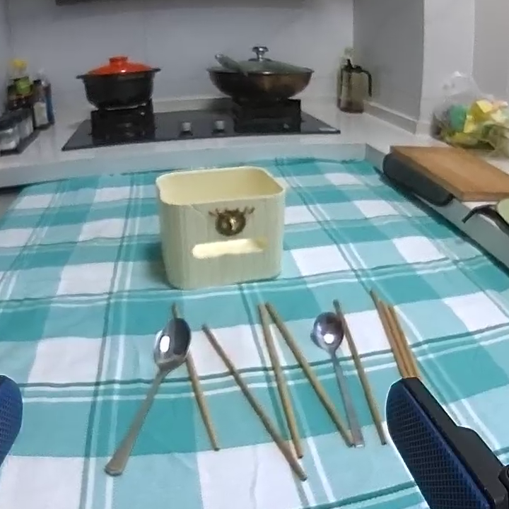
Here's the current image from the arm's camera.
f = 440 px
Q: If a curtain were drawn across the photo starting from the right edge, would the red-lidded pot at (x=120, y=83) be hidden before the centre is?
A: No.
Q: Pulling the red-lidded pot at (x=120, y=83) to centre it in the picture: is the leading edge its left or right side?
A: Right.
